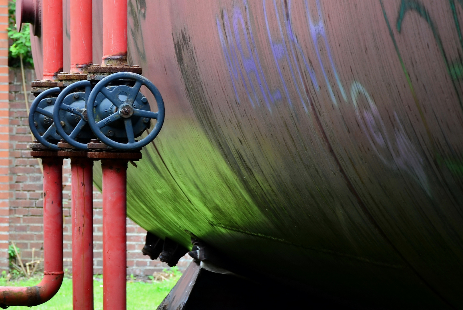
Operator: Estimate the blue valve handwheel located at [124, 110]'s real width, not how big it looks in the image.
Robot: Roughly 0.28 metres.
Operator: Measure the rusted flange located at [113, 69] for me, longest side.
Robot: Roughly 0.20 metres.
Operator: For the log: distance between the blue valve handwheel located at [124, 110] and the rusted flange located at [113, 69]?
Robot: Roughly 0.20 metres.
